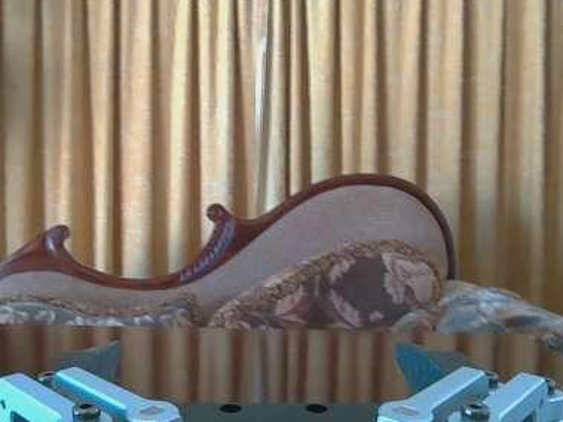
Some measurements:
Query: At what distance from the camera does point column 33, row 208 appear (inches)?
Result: 98.3 in.
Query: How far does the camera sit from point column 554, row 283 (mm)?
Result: 2587 mm.
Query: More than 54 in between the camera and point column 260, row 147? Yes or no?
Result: Yes.
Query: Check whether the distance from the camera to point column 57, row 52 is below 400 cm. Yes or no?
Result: Yes.
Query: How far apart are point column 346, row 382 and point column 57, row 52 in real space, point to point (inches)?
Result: 91.5 in.
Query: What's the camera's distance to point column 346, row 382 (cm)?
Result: 58.8 cm.
